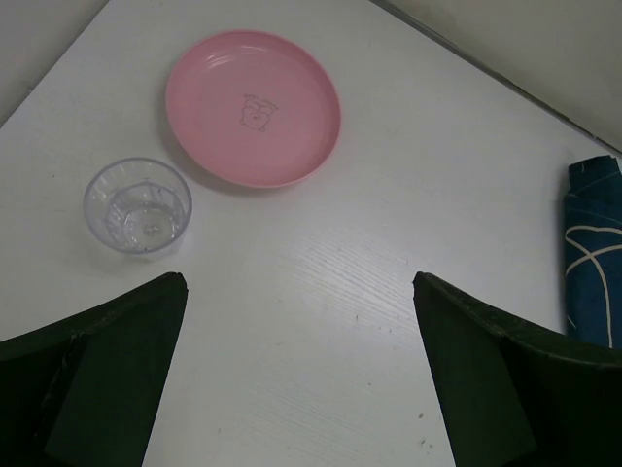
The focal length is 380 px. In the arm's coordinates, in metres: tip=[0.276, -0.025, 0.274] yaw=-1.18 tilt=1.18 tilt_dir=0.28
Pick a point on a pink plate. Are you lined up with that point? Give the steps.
Pink plate: at (254, 111)
Spot straight below the gripper: (240, 322)
Offset right in the image ~ 0.003 m
Offset up in the image ~ 0.245 m
Image right, in the arm's axes = (cos(yaw), sin(yaw)) = (cos(-1.18), sin(-1.18)) = (0.381, -0.925)
Image up, in the arm's axes = (-sin(yaw), cos(yaw)) = (0.925, 0.381)
Move = offset right * image right + offset up * image up = 0.003 * (0.381, -0.925) + 0.245 * (0.925, 0.381) = (0.228, 0.091) m
Target = tip + move = (0.276, -0.025) + (0.228, 0.091) = (0.504, 0.066) m
Length of the move = sqrt(0.228**2 + 0.091**2) = 0.245 m
Lined up (within 0.02 m)? 0.245 >= 0.02, so no
